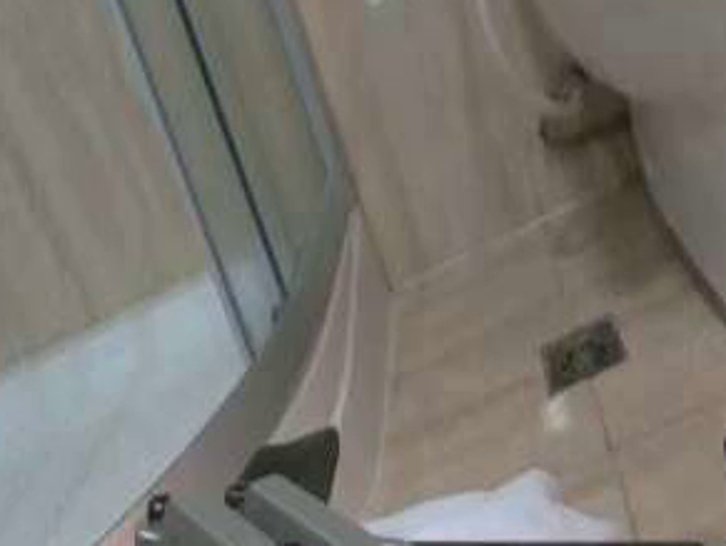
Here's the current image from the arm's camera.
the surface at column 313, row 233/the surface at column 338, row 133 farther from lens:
the surface at column 338, row 133
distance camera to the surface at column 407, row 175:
133 cm
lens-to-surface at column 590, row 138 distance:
127 cm
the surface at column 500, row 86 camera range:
126 cm
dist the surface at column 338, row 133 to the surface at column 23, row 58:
48 cm
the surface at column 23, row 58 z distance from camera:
131 cm
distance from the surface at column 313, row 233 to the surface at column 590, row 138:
48 cm
